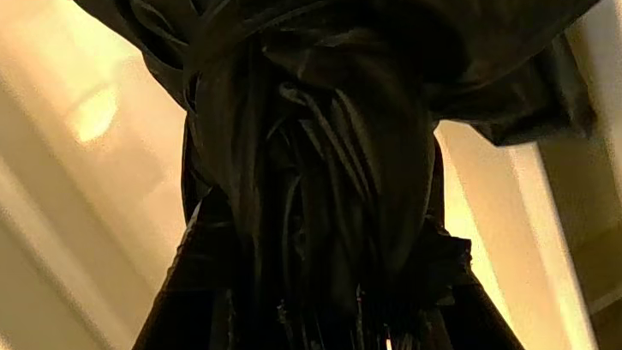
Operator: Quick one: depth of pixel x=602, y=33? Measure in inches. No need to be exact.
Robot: Approximately 7 inches.
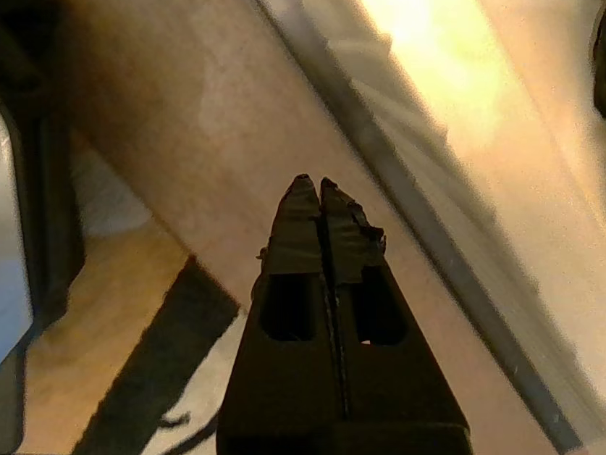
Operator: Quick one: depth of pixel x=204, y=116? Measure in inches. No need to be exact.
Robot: Approximately 19 inches.
